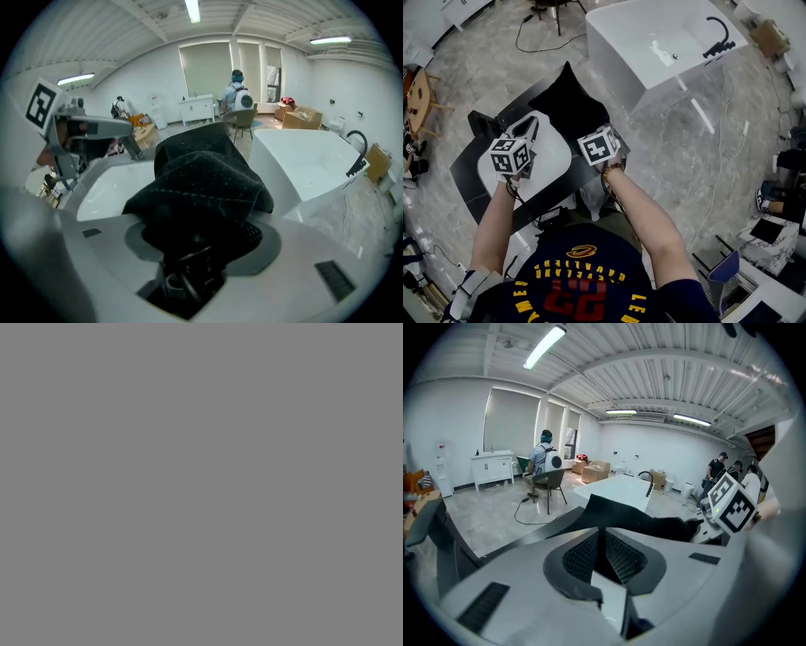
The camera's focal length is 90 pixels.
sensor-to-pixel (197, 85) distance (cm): 260
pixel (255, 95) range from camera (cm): 271
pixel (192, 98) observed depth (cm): 260
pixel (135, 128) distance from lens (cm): 287
